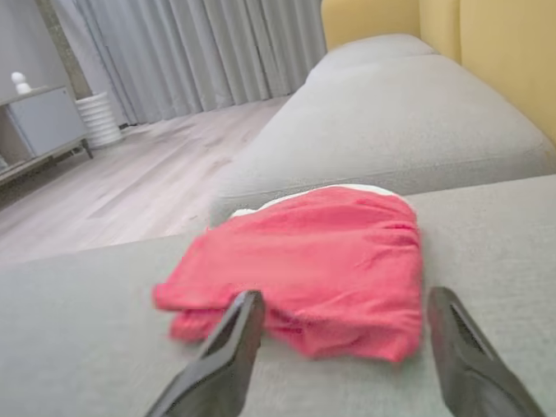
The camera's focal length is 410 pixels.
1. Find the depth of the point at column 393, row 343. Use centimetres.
18.6 centimetres from the camera.
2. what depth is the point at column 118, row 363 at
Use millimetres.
It's about 260 millimetres away.
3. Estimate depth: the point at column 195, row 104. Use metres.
Close to 3.964 metres.
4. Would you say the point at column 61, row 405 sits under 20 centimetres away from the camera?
No
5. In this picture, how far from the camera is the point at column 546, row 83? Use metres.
It's about 0.641 metres away.
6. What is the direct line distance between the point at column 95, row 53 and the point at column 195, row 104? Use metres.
My estimate is 0.913 metres.
